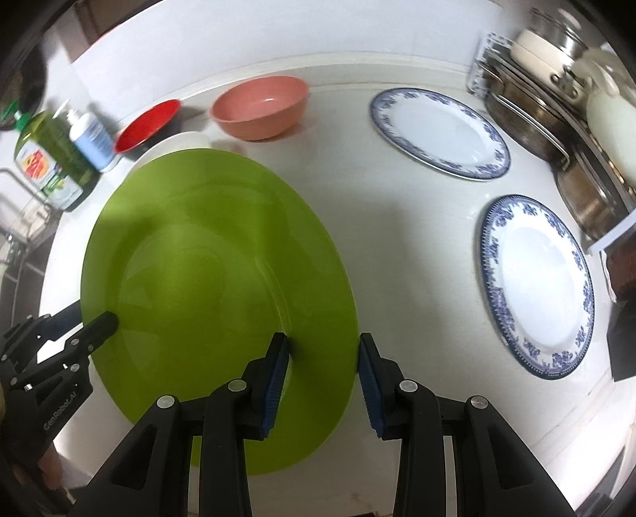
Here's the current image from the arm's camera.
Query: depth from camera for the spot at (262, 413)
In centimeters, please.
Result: 6.7 cm.
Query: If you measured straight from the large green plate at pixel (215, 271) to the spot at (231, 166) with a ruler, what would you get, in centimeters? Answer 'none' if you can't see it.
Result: 5.9 cm.
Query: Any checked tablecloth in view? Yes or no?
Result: No.
